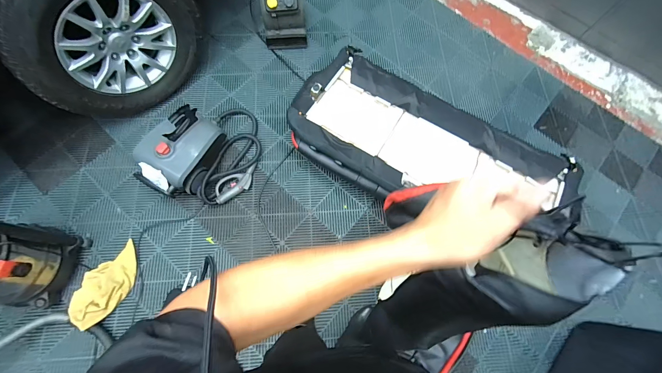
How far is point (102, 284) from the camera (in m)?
1.23
